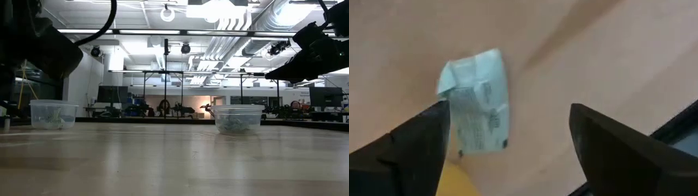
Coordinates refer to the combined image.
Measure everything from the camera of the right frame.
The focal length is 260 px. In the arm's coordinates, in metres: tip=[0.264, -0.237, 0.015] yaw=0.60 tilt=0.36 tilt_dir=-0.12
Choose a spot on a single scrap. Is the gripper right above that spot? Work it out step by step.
Single scrap: pixel (476, 105)
Where the gripper would land: (503, 95)
Gap right in the picture ≈ -0.013 m
Gap up in the picture ≈ -0.002 m
Picture right, in the arm's axes = (cos(yaw), sin(yaw)) = (cos(0.60), sin(0.60)) = (0.825, 0.565)
Picture up, in the arm's axes = (-sin(yaw), cos(yaw)) = (-0.565, 0.825)
Move = gap right × picture right + gap up × picture up = -0.013 × (0.825, 0.565) + (-0.002) × (-0.565, 0.825) = (-0.010, -0.009) m
Target = tip + move = (0.264, -0.237) + (-0.010, -0.009) = (0.254, -0.246) m
Length of the move = √((-0.010)² + (-0.009)²) = 0.013 m
Lined up (within 0.02 m)? 0.013 < 0.02, so yes
